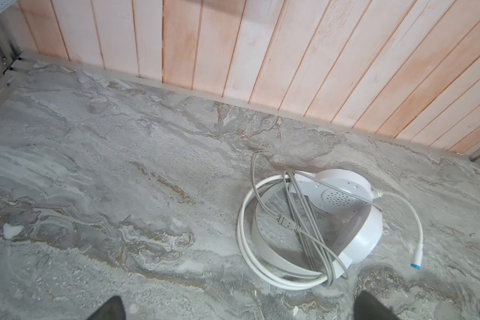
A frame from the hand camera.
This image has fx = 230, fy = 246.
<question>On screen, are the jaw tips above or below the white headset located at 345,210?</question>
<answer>The jaw tips appear below the white headset located at 345,210 in the picture.</answer>
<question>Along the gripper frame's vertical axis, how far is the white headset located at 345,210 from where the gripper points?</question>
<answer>Move the gripper 6.0 in down.</answer>
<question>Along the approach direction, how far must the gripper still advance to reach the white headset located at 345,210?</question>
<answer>10.9 in in the pointing direction.</answer>
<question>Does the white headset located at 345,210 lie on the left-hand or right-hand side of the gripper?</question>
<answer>Should be right.</answer>
